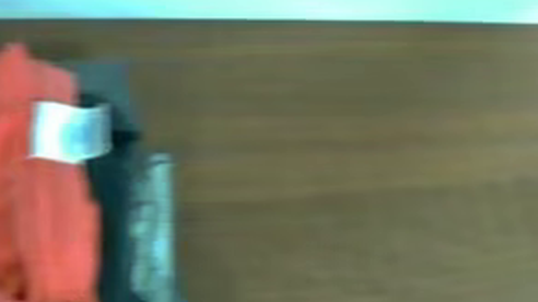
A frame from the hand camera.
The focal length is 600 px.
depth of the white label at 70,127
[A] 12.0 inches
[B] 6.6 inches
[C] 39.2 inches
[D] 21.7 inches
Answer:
[A]
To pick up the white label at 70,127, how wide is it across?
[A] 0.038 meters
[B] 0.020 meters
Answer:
[A]
